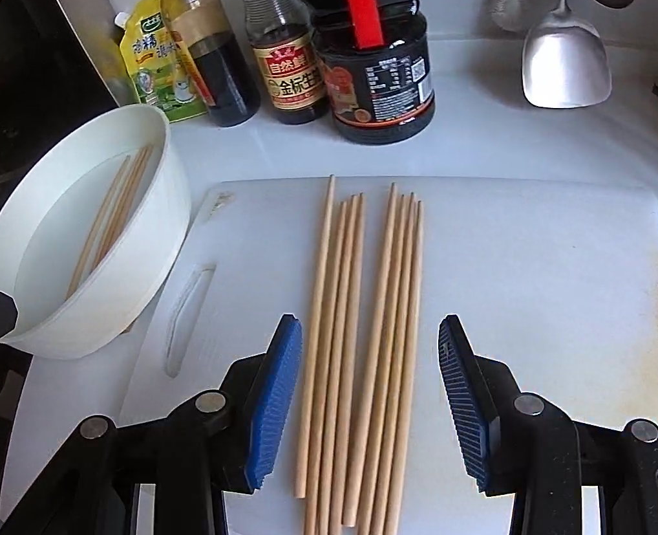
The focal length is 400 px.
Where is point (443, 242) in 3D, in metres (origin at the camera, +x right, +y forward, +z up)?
(0.078, 0.264, 0.017)

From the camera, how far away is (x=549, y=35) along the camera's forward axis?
0.882 feet

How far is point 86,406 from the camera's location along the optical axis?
0.281m

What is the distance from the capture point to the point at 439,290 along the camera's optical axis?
0.810ft

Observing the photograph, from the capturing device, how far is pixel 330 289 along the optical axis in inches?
10.36

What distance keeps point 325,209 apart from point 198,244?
0.382ft

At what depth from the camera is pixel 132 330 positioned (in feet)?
1.021

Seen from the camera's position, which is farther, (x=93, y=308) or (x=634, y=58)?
(x=634, y=58)

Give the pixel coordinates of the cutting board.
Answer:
(562,313)

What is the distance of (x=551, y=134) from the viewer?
309 mm

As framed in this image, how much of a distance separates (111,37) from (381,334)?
1.618 ft

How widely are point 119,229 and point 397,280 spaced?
266 millimetres

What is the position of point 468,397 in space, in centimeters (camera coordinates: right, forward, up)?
(3.1, 8.3, -3.0)

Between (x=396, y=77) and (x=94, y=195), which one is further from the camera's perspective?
(x=94, y=195)

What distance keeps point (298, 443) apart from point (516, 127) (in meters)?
0.320

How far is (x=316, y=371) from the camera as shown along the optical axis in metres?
0.236

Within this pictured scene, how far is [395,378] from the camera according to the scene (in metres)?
0.220

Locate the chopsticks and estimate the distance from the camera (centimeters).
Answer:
[373,352], 23.1 centimeters

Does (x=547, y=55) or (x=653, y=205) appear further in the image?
(x=547, y=55)
